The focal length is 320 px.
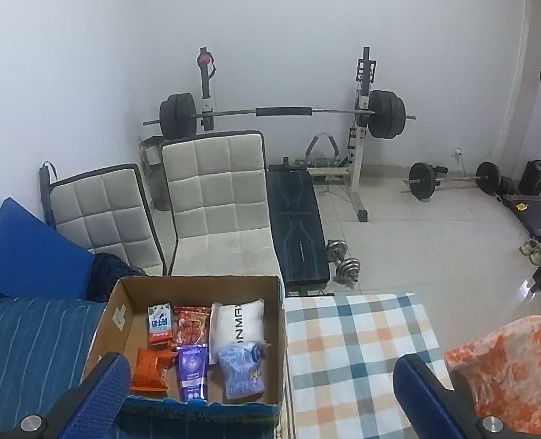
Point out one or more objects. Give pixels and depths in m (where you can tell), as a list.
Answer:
- orange-white blanket (535, 378)
- cardboard box (110, 327): 0.524 m
- weight bench (297, 235): 1.690 m

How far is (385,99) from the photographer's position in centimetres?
172.1

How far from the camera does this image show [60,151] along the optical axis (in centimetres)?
105.8

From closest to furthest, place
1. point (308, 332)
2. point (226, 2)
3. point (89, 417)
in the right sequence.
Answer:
point (89, 417) → point (308, 332) → point (226, 2)

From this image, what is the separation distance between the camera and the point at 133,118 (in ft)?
5.938

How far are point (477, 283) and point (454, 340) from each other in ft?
1.606

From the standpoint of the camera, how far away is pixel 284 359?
1.454 ft

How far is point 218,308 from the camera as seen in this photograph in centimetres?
58.1

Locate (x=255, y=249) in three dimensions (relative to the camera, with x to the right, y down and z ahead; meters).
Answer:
(-0.059, 0.117, 1.238)

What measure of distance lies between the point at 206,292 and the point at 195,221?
2.329ft

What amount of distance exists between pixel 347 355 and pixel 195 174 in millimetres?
876

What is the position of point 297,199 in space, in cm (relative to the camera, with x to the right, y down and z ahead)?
(16.3, -12.2, 189.2)

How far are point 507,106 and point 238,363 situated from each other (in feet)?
9.504

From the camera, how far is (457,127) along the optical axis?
219.7cm

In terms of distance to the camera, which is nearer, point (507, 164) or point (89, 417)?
point (89, 417)

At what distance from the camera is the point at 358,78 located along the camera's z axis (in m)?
1.776

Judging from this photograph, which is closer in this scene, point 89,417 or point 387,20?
point 89,417

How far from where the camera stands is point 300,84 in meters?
1.979
